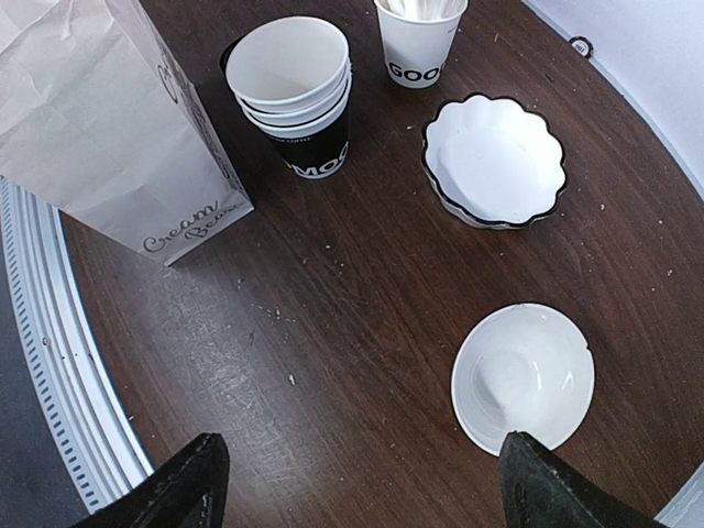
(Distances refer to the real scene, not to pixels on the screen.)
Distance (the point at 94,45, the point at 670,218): 53.6 cm
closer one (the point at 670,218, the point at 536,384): the point at 536,384
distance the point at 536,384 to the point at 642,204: 24.7 cm
